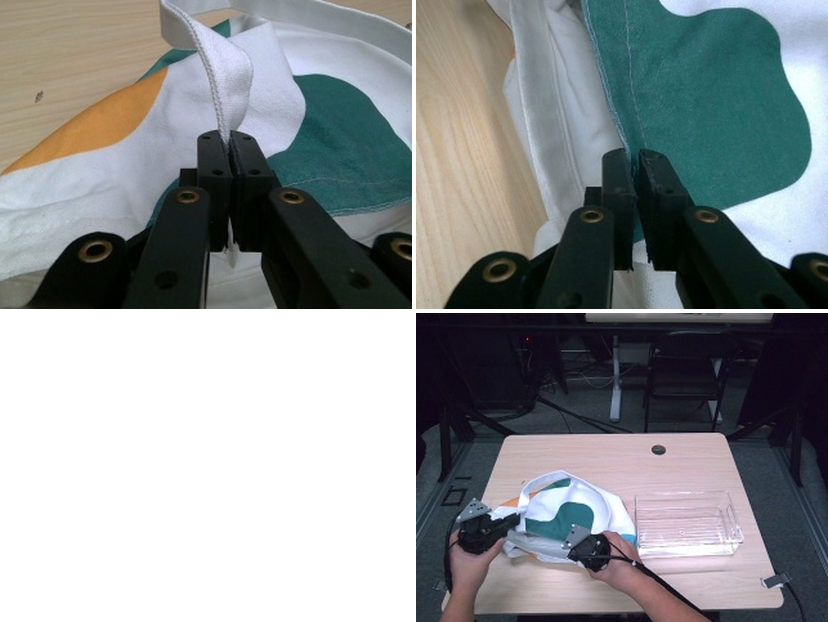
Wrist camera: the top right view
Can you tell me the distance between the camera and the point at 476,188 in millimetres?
151

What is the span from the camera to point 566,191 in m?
0.15

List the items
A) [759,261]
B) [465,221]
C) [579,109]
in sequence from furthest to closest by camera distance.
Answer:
[579,109] > [465,221] > [759,261]

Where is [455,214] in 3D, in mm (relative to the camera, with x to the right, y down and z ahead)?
(-88, 32, 143)

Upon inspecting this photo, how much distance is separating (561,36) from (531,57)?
0.03 m

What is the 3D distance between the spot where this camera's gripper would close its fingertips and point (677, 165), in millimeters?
66

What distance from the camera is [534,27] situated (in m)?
0.17

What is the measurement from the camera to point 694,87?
0.18 meters

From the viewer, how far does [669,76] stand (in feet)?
0.59

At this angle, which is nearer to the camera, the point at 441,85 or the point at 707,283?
the point at 707,283

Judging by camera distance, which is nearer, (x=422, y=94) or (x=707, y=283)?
(x=707, y=283)

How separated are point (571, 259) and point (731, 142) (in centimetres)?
15.5

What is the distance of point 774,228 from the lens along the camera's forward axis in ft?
0.58

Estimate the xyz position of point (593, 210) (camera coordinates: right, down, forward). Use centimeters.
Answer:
(-0.8, 1.4, 7.2)

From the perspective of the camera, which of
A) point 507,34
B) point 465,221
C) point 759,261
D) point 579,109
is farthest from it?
point 507,34

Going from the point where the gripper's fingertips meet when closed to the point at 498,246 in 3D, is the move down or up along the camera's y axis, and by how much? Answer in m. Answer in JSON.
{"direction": "down", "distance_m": 0.042}

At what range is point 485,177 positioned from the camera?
0.510ft

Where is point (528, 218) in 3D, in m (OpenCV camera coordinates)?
(-0.052, 0.036, 0.154)

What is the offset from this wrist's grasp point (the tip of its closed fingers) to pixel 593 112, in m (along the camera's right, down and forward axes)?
(-0.020, -0.032, 0.055)

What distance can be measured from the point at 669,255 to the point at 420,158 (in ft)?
0.48

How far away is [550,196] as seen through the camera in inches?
5.42

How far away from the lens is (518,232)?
0.15m

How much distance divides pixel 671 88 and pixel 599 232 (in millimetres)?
136

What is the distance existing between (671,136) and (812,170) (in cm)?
10.2

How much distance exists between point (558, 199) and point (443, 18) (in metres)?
0.16

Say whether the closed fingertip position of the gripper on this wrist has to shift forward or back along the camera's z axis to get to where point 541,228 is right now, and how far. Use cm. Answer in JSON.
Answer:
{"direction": "forward", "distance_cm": 3.8}

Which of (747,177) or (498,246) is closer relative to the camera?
(498,246)
